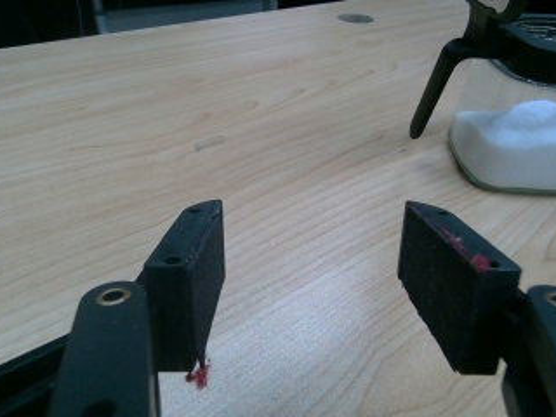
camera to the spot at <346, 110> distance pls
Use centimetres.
29.9 centimetres.
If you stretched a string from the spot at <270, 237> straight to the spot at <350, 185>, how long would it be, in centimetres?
6.5 centimetres.
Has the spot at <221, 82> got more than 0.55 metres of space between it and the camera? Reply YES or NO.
NO.
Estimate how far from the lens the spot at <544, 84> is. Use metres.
0.180 metres.
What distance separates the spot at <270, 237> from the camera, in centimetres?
19.0 centimetres.
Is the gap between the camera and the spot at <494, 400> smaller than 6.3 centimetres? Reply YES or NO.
NO.
